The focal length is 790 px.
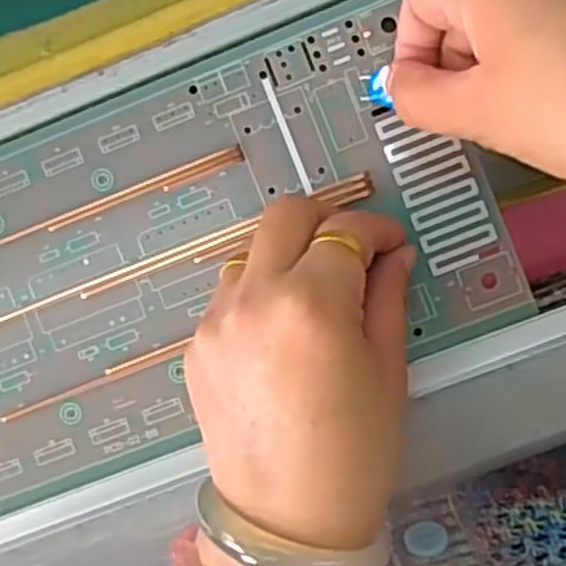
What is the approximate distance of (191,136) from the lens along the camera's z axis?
0.976 feet

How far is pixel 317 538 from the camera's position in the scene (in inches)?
9.35

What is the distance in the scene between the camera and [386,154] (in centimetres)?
29.9

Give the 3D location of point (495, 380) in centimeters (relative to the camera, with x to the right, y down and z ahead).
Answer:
(7.8, 3.5, 30.0)

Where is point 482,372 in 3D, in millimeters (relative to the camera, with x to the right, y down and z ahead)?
(73, 32, 298)

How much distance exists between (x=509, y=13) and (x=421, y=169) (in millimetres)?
82

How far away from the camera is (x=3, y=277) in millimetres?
304

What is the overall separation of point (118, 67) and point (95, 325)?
0.099 metres

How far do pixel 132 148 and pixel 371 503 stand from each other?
0.508 ft

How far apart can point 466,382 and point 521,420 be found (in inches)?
0.98

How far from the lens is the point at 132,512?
1.004 feet

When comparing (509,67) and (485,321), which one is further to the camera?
(485,321)

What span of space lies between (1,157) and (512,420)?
0.713 feet

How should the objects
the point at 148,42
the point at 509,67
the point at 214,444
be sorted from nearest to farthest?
the point at 509,67, the point at 214,444, the point at 148,42

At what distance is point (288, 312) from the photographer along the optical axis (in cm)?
23.4

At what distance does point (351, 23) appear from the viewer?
0.966 ft

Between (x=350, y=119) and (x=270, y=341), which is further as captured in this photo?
(x=350, y=119)

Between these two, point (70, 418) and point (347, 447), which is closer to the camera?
point (347, 447)

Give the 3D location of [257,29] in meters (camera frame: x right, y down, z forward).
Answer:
(-0.010, -0.095, 0.293)

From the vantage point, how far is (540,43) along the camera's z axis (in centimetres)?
22.1

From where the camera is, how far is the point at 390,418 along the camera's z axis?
0.250 m

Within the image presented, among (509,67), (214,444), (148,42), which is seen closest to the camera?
(509,67)

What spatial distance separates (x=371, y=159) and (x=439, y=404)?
94 millimetres
